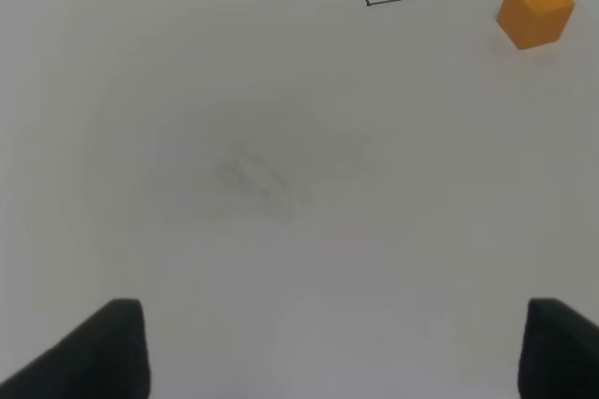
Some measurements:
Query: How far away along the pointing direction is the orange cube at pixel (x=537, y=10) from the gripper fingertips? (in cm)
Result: 37.9 cm.
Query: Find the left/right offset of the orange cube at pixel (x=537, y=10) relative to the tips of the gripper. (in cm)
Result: Right by 16.5 cm.
